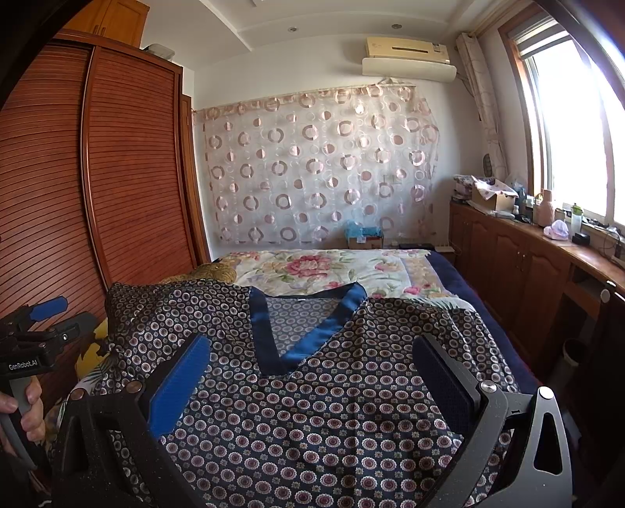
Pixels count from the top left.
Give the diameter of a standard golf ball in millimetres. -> About 43 mm
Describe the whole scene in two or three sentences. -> A dark garment with a repeating round pattern and a blue-trimmed neckline is spread out in front of black gripper jaws with blue pads. Behind it are floral bedding and a wall hung with a sheer, circle-patterned curtain below an air conditioner. A reddish-brown louvered wardrobe stands on the left, and a wooden cabinet with assorted items on top runs below a bright window on the right.
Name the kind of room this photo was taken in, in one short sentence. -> It was taken in a bedroom.
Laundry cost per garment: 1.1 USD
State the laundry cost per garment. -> The laundry cost is 1.1 USD per garment.
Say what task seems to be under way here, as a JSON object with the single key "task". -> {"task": "spreading out or folding a patterned garment on a bed"}
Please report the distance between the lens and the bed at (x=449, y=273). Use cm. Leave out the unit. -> 107.6
